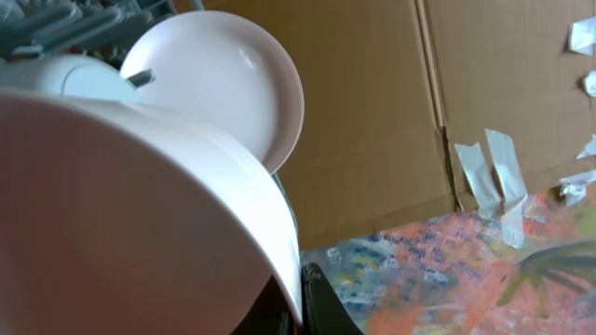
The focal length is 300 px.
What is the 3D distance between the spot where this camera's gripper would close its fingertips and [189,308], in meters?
0.069

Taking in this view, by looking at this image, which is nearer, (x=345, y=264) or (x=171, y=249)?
(x=171, y=249)

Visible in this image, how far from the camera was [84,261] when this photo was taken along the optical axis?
0.124 meters

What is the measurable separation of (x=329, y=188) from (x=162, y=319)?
0.588 m

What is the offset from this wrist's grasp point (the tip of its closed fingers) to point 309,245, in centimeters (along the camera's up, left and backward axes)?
(-15.9, -2.8, -66.9)

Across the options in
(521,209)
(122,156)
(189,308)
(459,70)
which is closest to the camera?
(122,156)

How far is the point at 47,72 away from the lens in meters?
0.166

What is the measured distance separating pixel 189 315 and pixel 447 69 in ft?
2.098

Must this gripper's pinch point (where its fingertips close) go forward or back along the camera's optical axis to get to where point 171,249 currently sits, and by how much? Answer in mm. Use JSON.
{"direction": "forward", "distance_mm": 34}

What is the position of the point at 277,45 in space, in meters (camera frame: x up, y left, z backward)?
(0.126, 0.021, -0.309)

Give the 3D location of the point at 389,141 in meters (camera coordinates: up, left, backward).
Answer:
(0.059, -0.199, -0.662)

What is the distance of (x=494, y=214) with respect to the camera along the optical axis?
28.69 inches

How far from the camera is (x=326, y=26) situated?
0.579 metres

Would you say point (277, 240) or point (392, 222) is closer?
point (277, 240)

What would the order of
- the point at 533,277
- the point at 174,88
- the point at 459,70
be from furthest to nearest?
1. the point at 533,277
2. the point at 459,70
3. the point at 174,88

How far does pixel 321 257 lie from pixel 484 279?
0.450 metres

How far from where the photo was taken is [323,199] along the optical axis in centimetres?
71.6

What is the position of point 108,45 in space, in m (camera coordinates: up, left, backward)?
(0.125, 0.193, -0.304)

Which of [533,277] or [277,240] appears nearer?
[277,240]

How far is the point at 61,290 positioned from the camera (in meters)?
0.118

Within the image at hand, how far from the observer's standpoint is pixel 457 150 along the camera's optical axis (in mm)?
665

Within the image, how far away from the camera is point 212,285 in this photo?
0.432 ft

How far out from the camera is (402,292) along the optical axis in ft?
2.740

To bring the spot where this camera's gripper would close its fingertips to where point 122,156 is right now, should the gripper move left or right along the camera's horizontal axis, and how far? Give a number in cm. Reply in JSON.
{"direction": "left", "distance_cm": 6.4}

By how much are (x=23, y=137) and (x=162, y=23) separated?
0.218 m

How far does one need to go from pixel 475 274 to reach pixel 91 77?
3.051 feet

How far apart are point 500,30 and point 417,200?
38.4 cm
